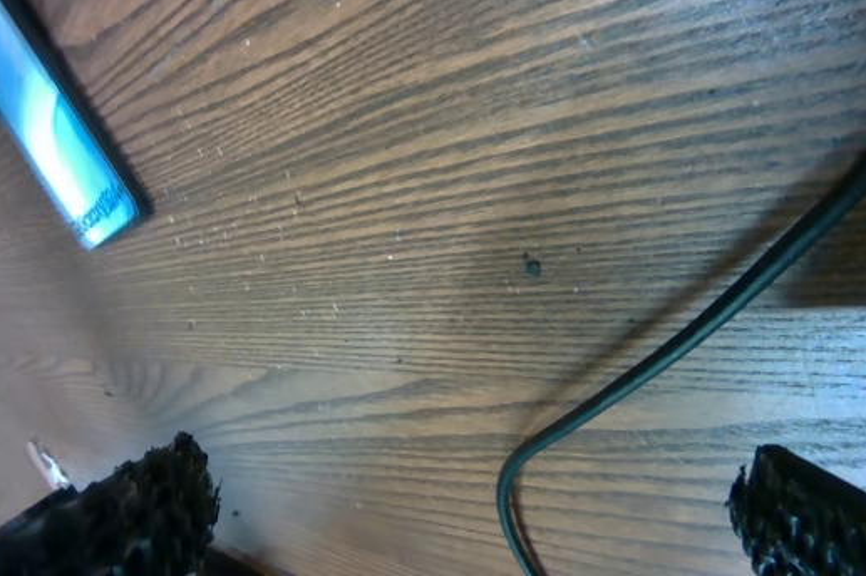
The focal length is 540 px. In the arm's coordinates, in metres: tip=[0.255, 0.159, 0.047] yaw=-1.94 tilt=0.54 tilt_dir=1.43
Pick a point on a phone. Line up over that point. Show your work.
Phone: pixel (10, 56)
Where the gripper would land: (603, 308)
Gap right in the picture ≈ -0.267 m
Gap up in the picture ≈ 0.038 m
Picture right, in the arm's axes = (cos(yaw), sin(yaw)) = (cos(-1.94), sin(-1.94)) = (-0.361, -0.933)
Picture up, in the arm's axes = (-sin(yaw), cos(yaw)) = (0.933, -0.361)
Move = gap right · picture right + gap up · picture up = -0.267 · (-0.361, -0.933) + 0.038 · (0.933, -0.361) = (0.132, 0.235) m
Target = tip + move = (0.255, 0.159) + (0.132, 0.235) = (0.387, 0.394) m
Distance to move = √(0.132² + 0.235²) = 0.270 m
Already lined up (within 0.02 m)? 0.270 ≥ 0.02, so no
